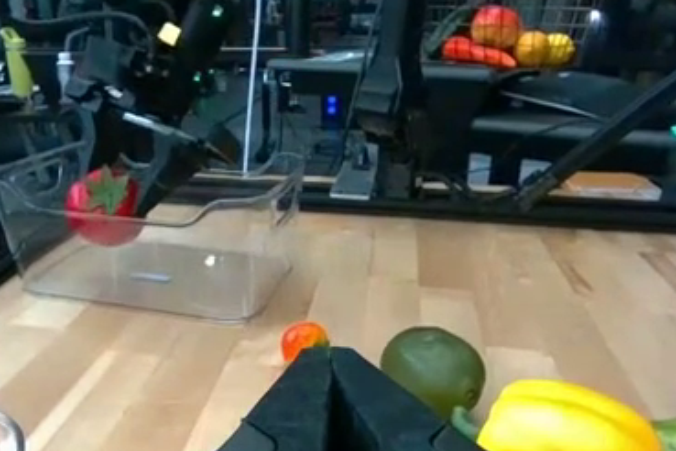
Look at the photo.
Would the gripper still be short of the tomato seen at (103, 206) after advancing 21 in in the direction it points? (yes/no) -> no
How far should you strafe to line up with the tomato seen at (103, 206)? -> left 6.1 in
